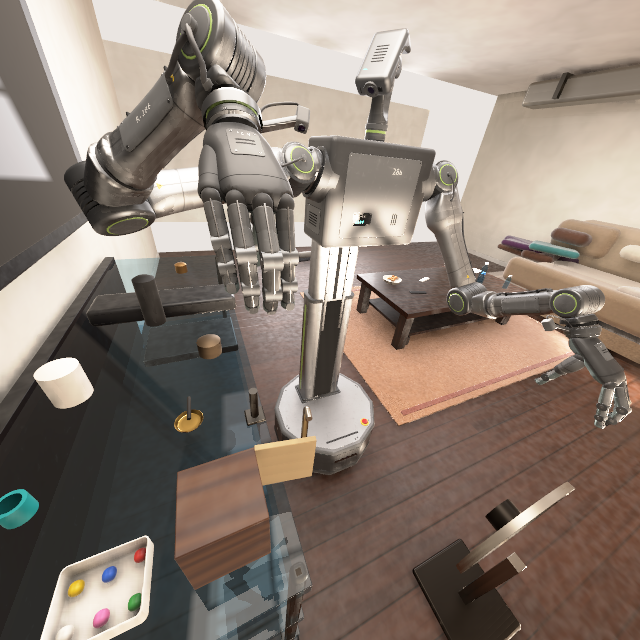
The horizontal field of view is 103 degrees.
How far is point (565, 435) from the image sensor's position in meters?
1.784

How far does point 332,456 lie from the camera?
1.276m

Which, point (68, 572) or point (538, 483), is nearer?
point (68, 572)

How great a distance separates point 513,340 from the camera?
8.922 ft

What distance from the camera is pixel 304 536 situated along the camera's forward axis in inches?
46.67

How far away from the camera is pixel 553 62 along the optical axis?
3141 millimetres

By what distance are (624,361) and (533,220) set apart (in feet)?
9.427

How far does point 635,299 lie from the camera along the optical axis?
250.3cm

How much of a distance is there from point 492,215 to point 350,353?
187.86 inches

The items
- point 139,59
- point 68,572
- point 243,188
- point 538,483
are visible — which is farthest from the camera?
point 139,59

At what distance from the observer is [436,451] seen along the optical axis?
159.9cm

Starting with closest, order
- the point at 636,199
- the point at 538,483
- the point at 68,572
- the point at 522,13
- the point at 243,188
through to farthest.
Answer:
the point at 243,188 → the point at 68,572 → the point at 538,483 → the point at 522,13 → the point at 636,199

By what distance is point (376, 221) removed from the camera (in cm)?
82.6

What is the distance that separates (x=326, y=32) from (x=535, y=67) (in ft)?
9.057

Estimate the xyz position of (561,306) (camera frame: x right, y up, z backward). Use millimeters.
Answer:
(581, 32, -614)

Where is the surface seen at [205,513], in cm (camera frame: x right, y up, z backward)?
(-20.2, -34.1, -45.0)

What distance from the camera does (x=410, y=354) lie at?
236.3 cm

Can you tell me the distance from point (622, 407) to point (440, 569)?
105.7 cm

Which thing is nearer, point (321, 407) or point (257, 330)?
point (321, 407)

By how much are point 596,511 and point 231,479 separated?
6.656ft

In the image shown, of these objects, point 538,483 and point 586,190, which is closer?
point 538,483

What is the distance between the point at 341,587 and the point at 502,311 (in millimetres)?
1254

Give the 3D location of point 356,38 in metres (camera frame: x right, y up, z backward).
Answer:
(0.436, 3.363, -3.053)
